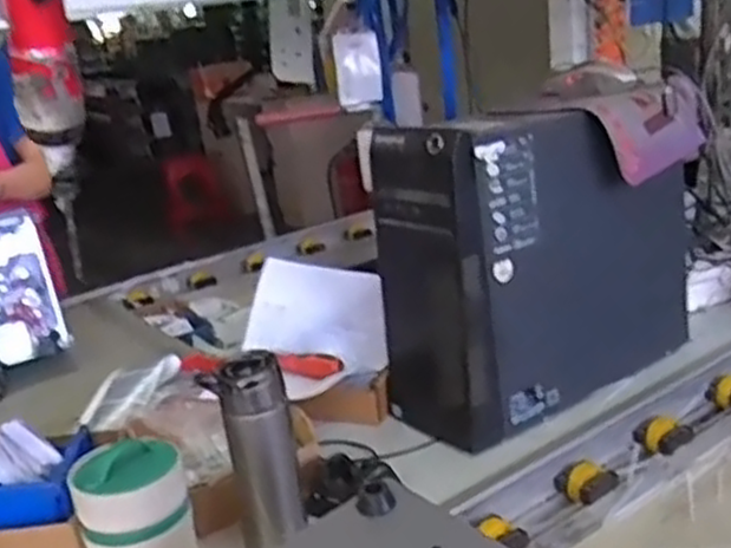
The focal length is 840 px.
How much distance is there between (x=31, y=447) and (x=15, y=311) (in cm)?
55.5

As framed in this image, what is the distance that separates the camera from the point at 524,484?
0.981 meters

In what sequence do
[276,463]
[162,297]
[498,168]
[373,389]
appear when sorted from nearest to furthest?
[276,463] → [498,168] → [373,389] → [162,297]

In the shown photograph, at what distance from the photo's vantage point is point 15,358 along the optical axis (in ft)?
4.731

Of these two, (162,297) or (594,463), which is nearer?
(594,463)

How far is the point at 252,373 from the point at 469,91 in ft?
2.714

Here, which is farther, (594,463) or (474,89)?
(474,89)

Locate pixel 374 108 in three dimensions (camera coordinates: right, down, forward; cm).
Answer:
(1.6, -27.3, 139.7)

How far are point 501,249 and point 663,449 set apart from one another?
33.3 centimetres

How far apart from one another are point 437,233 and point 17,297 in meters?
0.846

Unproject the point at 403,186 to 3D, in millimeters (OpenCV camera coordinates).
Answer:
(45, -103, 992)

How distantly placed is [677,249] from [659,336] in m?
0.130

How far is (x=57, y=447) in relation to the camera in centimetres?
97.9

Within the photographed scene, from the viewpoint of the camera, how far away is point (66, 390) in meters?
1.370

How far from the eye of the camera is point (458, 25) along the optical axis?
4.700ft

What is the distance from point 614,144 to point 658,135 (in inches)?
3.39

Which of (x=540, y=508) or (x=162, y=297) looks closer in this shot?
(x=540, y=508)

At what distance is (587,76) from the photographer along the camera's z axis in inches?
44.98

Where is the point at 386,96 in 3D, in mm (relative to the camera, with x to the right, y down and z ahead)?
(35, -293, 1399)

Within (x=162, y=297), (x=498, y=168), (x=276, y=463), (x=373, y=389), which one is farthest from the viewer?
(x=162, y=297)

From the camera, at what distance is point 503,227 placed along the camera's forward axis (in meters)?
0.958

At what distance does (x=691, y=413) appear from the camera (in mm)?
1120

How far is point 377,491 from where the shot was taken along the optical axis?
1.826 feet
